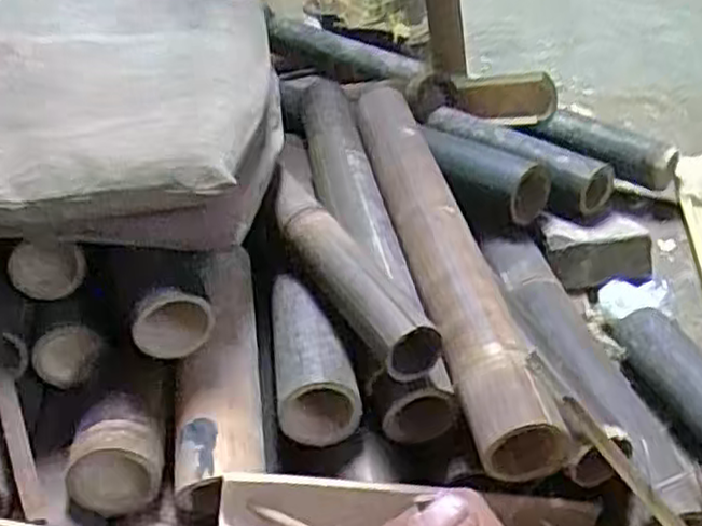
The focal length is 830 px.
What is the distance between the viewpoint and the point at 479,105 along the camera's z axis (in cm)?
105.1

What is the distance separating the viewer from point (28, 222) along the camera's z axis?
656mm

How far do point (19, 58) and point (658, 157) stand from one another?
744 millimetres

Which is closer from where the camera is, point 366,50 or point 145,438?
point 145,438

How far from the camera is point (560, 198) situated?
925mm

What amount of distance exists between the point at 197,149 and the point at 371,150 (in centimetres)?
29.0

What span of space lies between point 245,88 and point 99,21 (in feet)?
0.705

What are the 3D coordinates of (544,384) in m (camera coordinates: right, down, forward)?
(0.144, 0.091, 0.620)

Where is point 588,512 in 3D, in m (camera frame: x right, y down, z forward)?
(0.186, 0.195, 0.650)

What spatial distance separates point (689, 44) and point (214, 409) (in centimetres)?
142.9

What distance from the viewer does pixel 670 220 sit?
1027mm

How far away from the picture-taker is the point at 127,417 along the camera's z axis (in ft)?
2.093

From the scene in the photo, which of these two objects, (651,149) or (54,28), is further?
(651,149)

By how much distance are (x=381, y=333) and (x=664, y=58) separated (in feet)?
4.035

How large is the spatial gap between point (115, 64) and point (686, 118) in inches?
35.41

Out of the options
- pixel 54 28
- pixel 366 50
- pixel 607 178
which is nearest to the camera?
pixel 54 28

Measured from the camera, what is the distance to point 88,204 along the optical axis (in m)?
0.636

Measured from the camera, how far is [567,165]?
917 mm

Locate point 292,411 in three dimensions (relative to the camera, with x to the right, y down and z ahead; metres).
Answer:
(-0.047, 0.119, 0.663)

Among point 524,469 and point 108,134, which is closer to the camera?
point 524,469

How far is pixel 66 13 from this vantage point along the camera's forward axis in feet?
2.637

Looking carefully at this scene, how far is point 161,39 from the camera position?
2.502 ft

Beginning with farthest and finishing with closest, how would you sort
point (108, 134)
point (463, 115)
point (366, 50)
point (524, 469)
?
point (366, 50), point (463, 115), point (108, 134), point (524, 469)
